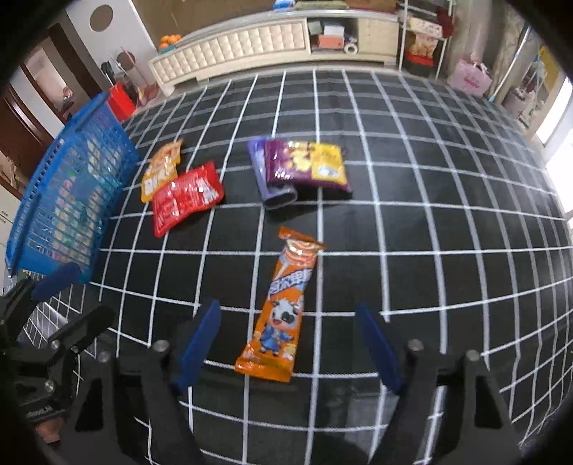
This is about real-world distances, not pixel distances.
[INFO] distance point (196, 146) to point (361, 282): 10.0 inches
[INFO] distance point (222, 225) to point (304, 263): 3.6 inches
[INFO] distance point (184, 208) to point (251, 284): 4.3 inches
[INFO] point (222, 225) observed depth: 7.7 inches
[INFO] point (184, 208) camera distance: 8.1 inches
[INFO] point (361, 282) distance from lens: 6.3 inches
